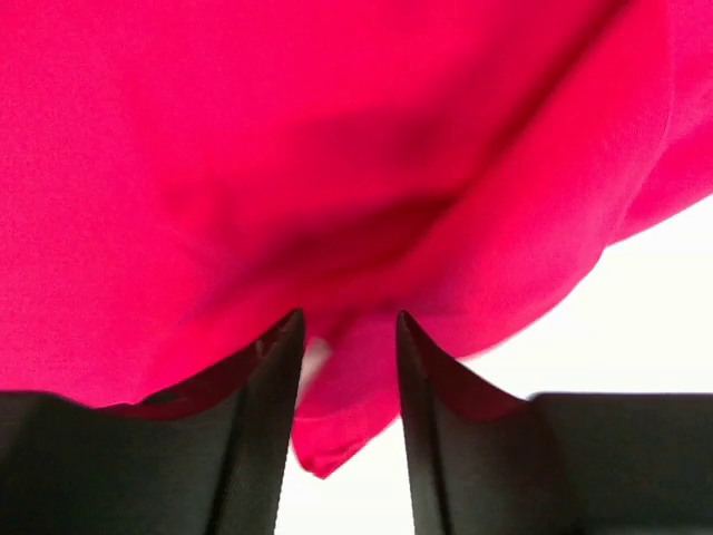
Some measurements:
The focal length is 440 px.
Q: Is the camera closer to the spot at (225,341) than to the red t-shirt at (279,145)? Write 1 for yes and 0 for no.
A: 0
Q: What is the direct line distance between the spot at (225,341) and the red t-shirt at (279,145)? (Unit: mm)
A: The Euclidean distance from the spot at (225,341) to the red t-shirt at (279,145) measures 77 mm.
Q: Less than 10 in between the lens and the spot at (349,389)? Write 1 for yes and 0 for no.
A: 1
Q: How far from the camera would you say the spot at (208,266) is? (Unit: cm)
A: The distance between the lens and the spot at (208,266) is 15.3 cm.
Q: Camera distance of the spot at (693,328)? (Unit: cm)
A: From where the picture was taken, the spot at (693,328) is about 23.8 cm away.
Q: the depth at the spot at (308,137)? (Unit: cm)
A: The range from the camera to the spot at (308,137) is 13.9 cm.
